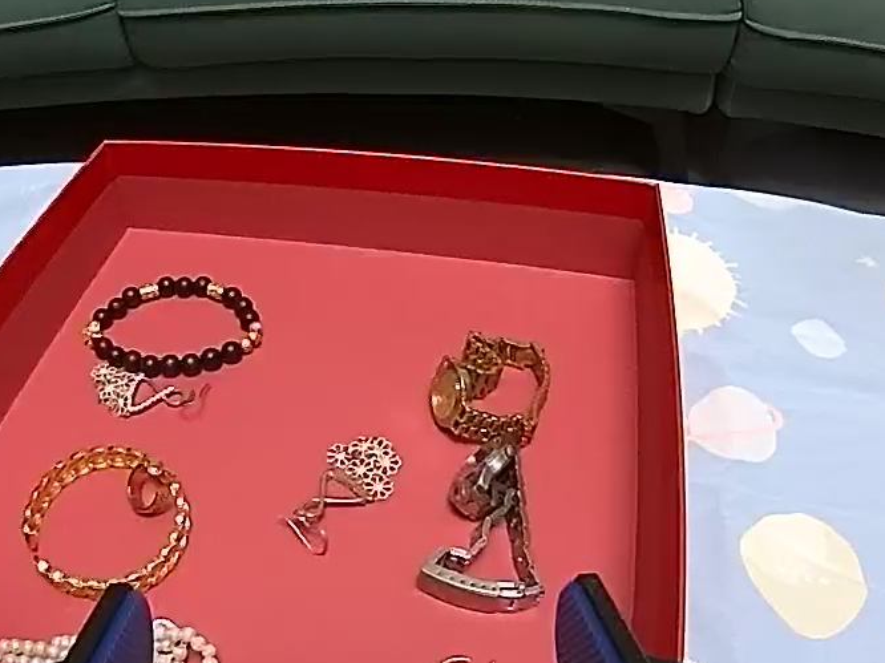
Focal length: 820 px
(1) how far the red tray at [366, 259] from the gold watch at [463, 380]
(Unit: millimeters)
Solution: 96mm
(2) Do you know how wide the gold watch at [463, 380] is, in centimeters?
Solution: 4.2cm
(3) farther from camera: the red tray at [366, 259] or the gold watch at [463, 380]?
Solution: The red tray
